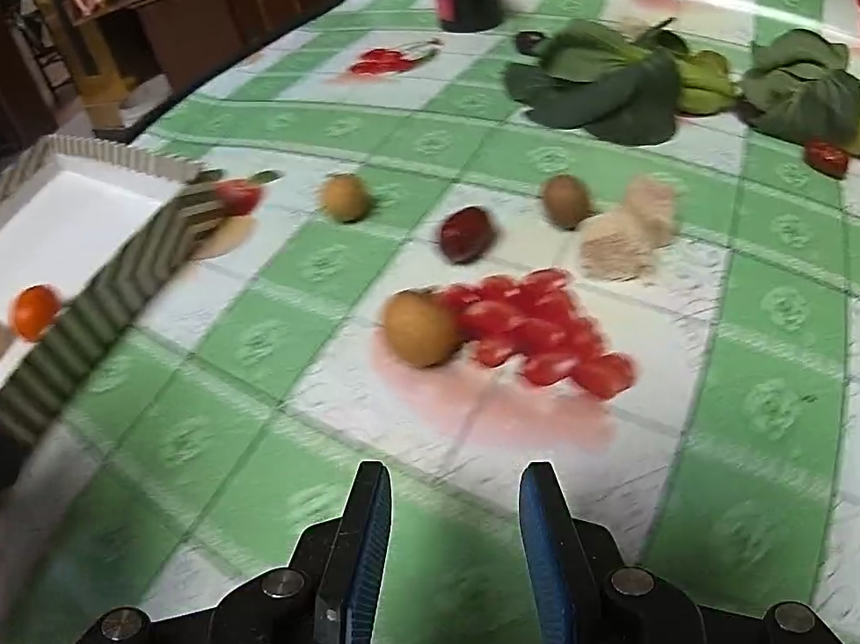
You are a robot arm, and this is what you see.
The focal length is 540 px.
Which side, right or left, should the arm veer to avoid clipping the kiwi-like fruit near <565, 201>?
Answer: left
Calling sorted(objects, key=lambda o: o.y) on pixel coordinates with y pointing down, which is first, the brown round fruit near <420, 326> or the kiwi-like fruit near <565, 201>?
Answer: the kiwi-like fruit
